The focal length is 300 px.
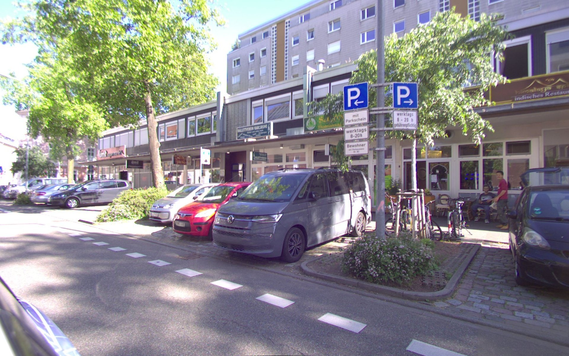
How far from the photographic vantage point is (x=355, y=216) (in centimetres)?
784

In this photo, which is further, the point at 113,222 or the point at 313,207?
the point at 113,222

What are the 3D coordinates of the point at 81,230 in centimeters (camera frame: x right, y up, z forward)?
(-671, -175, 997)

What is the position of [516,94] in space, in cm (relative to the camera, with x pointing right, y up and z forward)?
(721, 245, 903)

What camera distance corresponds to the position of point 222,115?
20696mm

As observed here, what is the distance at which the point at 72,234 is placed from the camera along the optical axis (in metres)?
8.93

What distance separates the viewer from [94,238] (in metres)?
8.44

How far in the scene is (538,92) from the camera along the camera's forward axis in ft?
28.5

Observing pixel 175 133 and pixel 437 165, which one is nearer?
pixel 437 165

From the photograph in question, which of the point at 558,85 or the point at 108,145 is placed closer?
the point at 558,85

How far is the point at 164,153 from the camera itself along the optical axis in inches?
857

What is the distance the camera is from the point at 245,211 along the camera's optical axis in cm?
568

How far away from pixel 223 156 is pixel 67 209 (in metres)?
9.92

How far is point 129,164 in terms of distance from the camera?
26.9m

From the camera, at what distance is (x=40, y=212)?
632 inches

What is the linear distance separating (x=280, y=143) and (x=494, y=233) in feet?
32.9

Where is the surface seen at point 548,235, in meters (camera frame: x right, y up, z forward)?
(3.74, -0.78, 4.11)

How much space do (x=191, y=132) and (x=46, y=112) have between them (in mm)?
9730

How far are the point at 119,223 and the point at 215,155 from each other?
10220mm

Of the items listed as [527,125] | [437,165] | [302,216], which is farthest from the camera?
[437,165]

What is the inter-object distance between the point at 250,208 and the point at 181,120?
2088 cm

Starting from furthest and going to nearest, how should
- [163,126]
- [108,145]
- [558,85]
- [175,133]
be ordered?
[108,145]
[175,133]
[163,126]
[558,85]

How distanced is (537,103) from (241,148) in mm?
13568
